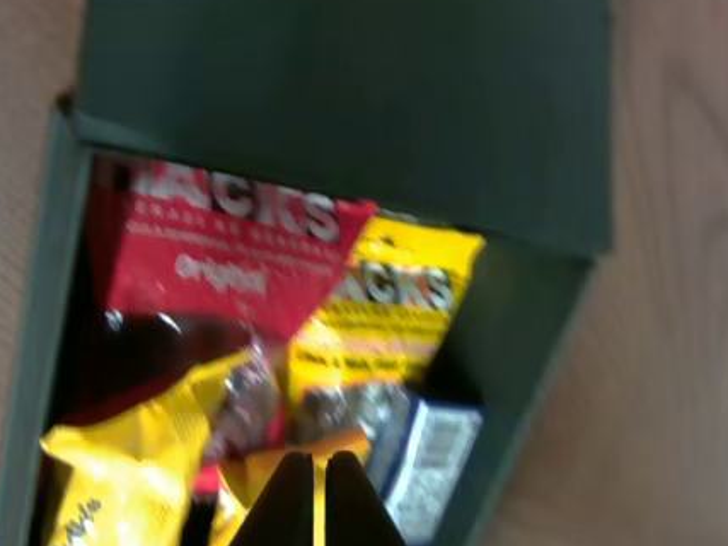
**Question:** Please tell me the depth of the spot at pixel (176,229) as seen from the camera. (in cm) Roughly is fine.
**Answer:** The spot at pixel (176,229) sits about 17 cm away.

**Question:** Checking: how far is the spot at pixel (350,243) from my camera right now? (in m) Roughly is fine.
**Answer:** 0.20 m or so.

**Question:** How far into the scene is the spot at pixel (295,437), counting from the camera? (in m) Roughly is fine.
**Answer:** Close to 0.21 m.

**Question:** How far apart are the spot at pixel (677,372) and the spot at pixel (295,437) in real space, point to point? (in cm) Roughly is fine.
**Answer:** Approximately 38 cm.

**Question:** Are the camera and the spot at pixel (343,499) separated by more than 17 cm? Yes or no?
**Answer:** no

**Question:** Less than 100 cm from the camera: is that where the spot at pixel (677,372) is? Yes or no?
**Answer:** yes

